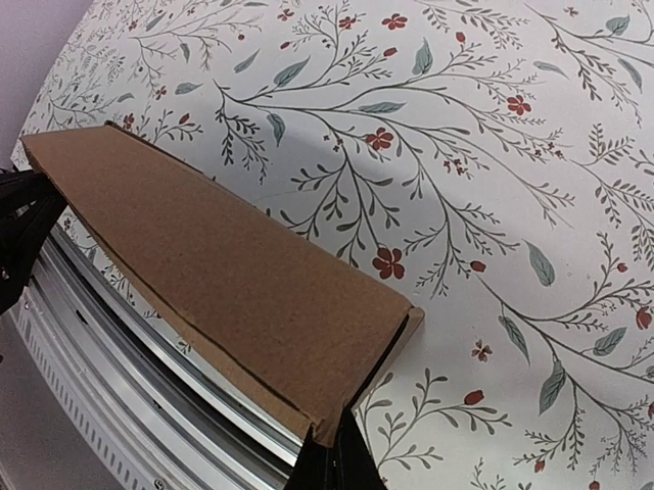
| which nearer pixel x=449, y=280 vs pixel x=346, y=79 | pixel x=449, y=280 |
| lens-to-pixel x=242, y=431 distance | 207 millimetres |
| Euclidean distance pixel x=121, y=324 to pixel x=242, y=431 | 140 millimetres |
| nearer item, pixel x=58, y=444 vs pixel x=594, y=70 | pixel x=594, y=70 |
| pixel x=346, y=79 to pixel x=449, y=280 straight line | 143 millimetres |
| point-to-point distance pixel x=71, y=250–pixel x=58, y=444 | 228 millimetres |
